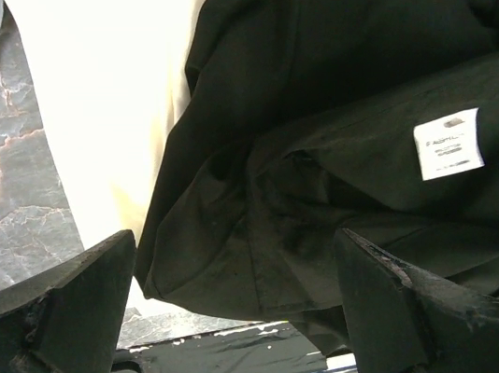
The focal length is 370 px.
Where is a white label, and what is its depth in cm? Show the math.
Pixel: (445, 140)
Endpoints: (417, 152), (476, 138)
Size in pixels = sqrt((476 - 417)^2 + (152 - 138)^2) = 61 px
Actual size: about 3.1 cm
Distance from the camera = focal length * actual size / size in pixels = 370 * 3.1 / 61 = 18.8 cm
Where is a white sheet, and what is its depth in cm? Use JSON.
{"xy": [106, 32], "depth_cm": 20.9}
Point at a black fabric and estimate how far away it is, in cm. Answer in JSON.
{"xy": [317, 65], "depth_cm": 18.5}
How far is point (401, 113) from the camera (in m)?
0.166
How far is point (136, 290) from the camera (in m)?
0.258
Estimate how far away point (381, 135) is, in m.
0.180
